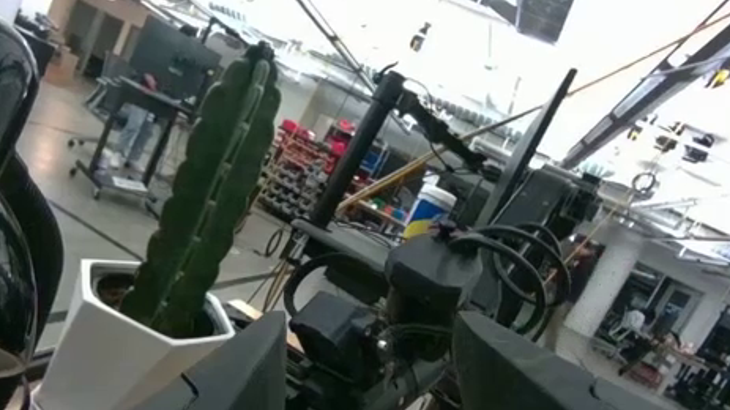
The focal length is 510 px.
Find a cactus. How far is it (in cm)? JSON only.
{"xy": [232, 130], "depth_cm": 38.5}
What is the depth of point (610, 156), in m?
4.149
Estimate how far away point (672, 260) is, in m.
4.288
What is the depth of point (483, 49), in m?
3.969
